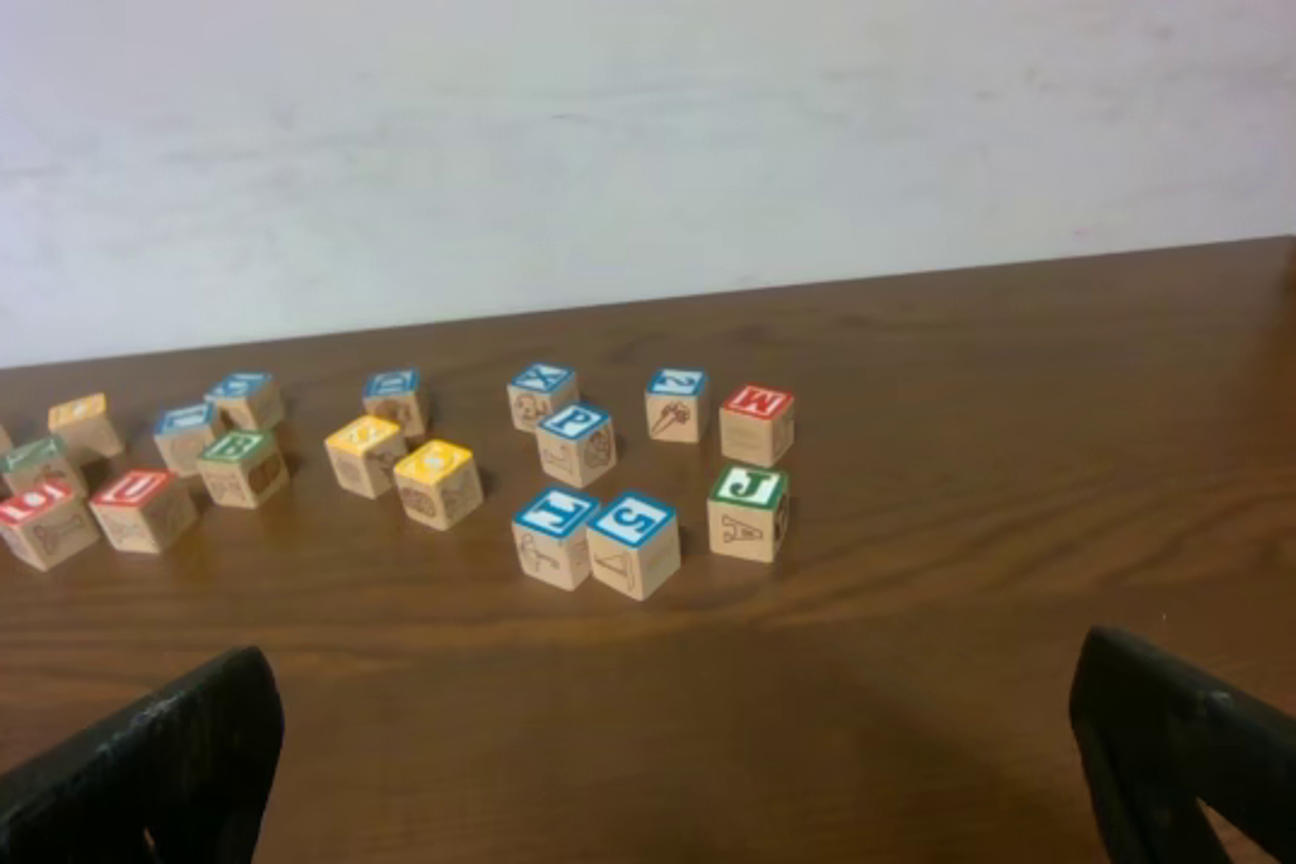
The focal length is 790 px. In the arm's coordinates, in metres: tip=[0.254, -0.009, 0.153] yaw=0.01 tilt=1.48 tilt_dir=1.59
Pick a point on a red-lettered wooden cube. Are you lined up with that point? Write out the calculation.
Red-lettered wooden cube: at (143, 505)
Spot straight below the gripper: below the image
Offset right in the image ≈ -0.266 m
Offset up in the image ≈ 0.244 m
Image right, in the arm's axes = (cos(yaw), sin(yaw)) = (cos(0.01), sin(0.01)) = (1.000, 0.010)
Image up, in the arm's axes = (-sin(yaw), cos(yaw)) = (-0.010, 1.000)
Move = offset right × image right + offset up × image up = -0.266 × (1.000, 0.010) + 0.244 × (-0.010, 1.000) = (-0.268, 0.241) m
New position = tip + move = (0.254, -0.009) + (-0.268, 0.241) = (-0.014, 0.232) m
Length of the move = √((-0.268)² + 0.241²) = 0.360 m
Lined up (within 0.02 m)? 0.360 ≥ 0.02, so no
